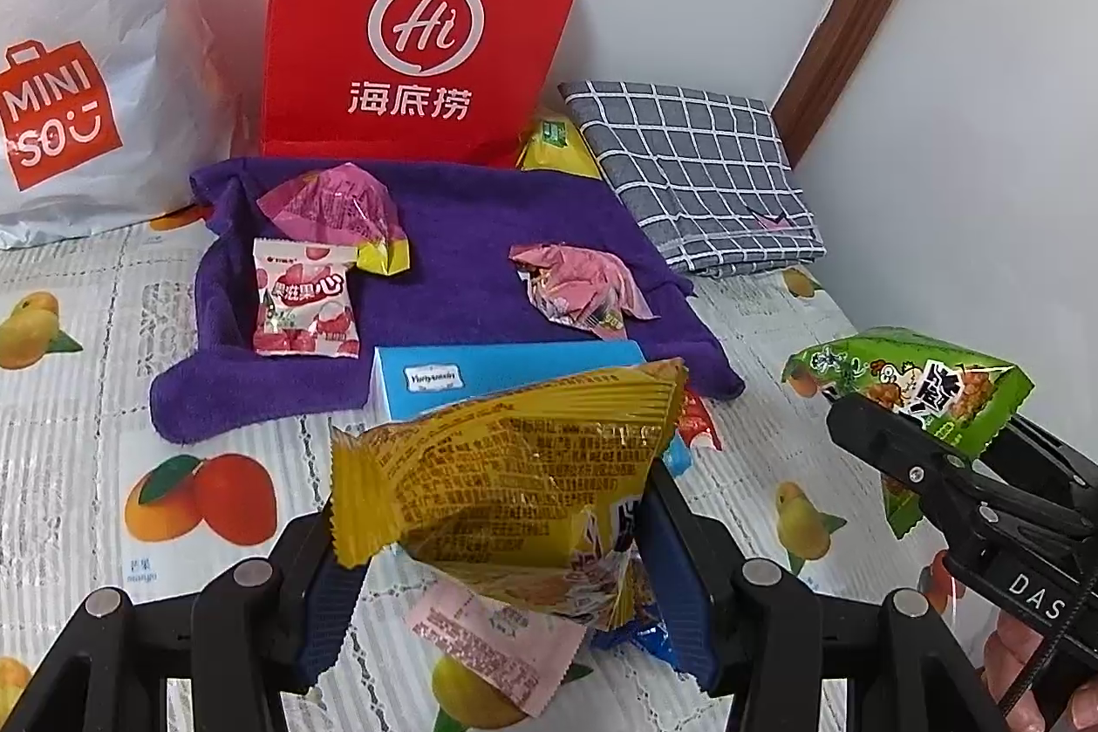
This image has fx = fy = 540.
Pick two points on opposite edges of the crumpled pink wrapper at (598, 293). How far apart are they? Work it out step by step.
Physical size ≈ 11.2 cm
Endpoints: (514, 266), (651, 310)
Size in pixels = √((651 − 514)² + (310 − 266)²) = 144 px
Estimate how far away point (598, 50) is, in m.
0.52
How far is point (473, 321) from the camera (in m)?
0.36
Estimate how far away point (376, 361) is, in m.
0.26
